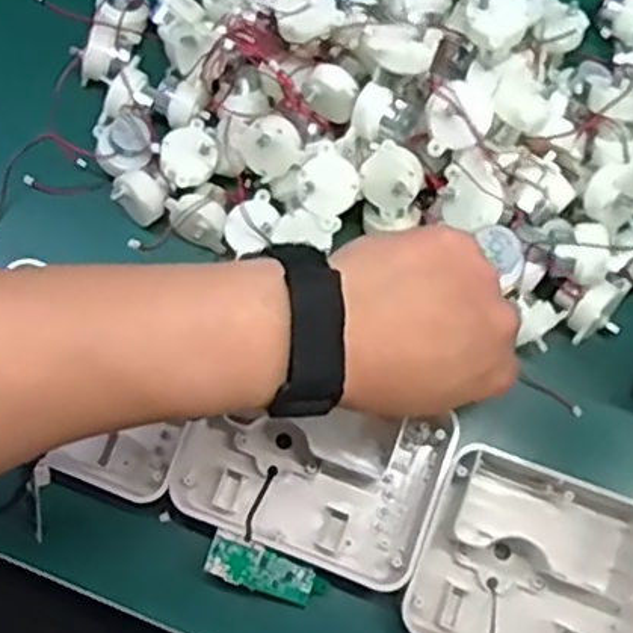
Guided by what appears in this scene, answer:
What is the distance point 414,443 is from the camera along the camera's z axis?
459 mm

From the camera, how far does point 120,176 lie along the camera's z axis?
0.477 metres

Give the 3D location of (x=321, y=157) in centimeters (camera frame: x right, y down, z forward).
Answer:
(0.2, -8.3, 44.4)

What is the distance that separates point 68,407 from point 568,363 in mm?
298

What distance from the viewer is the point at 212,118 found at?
0.492m

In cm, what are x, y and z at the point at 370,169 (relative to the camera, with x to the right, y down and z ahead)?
(2.8, -7.7, 44.7)

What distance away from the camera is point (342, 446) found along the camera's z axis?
456 mm

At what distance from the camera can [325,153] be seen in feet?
1.454

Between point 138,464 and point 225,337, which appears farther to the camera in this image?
point 138,464

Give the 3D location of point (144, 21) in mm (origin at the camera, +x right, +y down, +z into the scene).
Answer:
(-107, -182, 515)

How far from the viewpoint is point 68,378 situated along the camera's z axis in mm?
287

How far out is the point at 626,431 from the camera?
0.476 metres

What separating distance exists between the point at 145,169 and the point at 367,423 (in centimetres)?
19.3

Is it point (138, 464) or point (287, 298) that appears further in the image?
point (138, 464)

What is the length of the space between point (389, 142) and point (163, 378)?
19.7 centimetres

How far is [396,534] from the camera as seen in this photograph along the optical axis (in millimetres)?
450

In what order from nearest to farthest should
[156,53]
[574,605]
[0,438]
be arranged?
[0,438]
[574,605]
[156,53]

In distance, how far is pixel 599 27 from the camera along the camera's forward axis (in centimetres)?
50.9

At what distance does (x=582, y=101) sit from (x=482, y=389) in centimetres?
19.2

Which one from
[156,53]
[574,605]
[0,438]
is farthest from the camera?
[156,53]

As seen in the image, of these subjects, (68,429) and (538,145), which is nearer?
(68,429)

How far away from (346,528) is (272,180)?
19.5 centimetres

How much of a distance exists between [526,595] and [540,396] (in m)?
0.108
